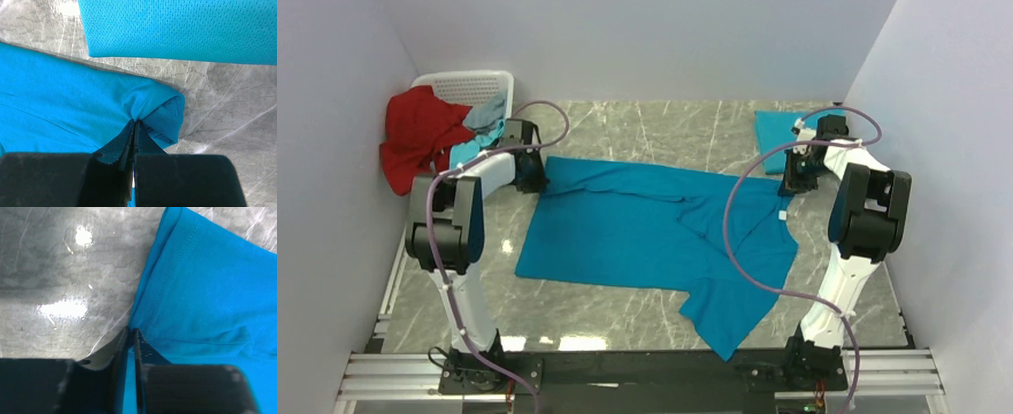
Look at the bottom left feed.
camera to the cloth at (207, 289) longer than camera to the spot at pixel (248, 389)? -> Yes
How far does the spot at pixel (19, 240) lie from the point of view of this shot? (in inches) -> Roughly 5 in from the viewpoint.
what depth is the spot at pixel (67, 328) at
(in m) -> 0.14 m from the camera.
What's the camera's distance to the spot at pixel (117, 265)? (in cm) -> It's roughly 13 cm from the lens.
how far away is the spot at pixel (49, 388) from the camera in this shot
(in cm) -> Roughly 3 cm from the viewpoint.
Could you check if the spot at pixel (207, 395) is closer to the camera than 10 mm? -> No
